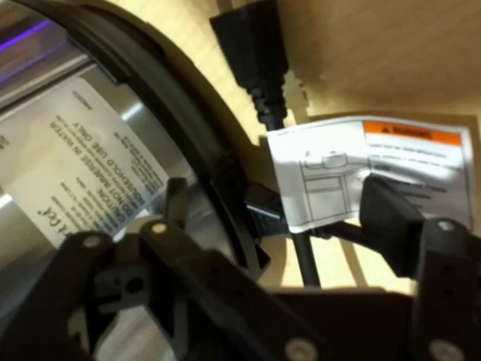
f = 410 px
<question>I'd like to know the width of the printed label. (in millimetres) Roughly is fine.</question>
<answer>Roughly 60 mm</answer>
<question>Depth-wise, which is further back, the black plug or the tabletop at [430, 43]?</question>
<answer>The black plug</answer>
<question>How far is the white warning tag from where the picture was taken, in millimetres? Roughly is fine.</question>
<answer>Roughly 165 mm</answer>
